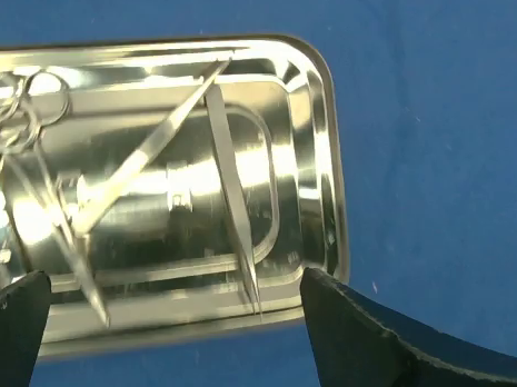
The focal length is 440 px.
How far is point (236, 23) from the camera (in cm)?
25.4
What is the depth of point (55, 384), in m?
0.236
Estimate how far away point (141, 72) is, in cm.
24.5
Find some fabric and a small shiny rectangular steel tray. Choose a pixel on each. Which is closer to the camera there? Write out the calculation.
Fabric: at (427, 25), depth: about 27.0 cm
Small shiny rectangular steel tray: at (160, 175), depth: about 24.6 cm
Comparison: 24.6 < 27.0
Closer: small shiny rectangular steel tray
